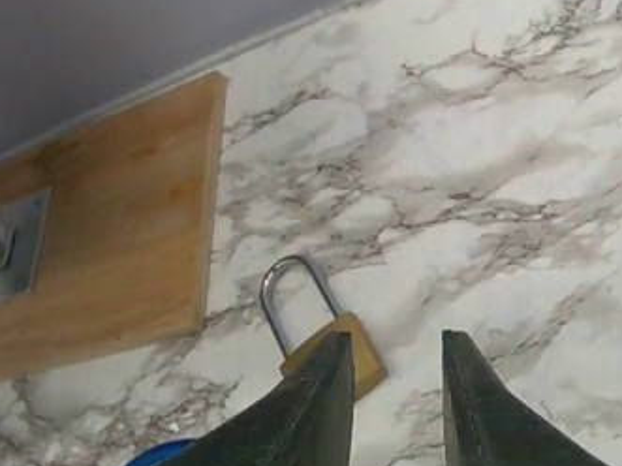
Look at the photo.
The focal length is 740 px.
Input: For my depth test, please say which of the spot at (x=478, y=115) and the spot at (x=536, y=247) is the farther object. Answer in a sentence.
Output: Of the spot at (x=478, y=115) and the spot at (x=536, y=247), the one farther from the camera is the spot at (x=478, y=115).
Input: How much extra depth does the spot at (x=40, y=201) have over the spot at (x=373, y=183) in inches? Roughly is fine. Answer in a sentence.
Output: Compared with the spot at (x=373, y=183), the spot at (x=40, y=201) is farther from the lens by 7in.
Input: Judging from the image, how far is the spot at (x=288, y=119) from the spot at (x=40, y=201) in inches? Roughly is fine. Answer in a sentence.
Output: A straight line from the spot at (x=288, y=119) to the spot at (x=40, y=201) would be 10in long.
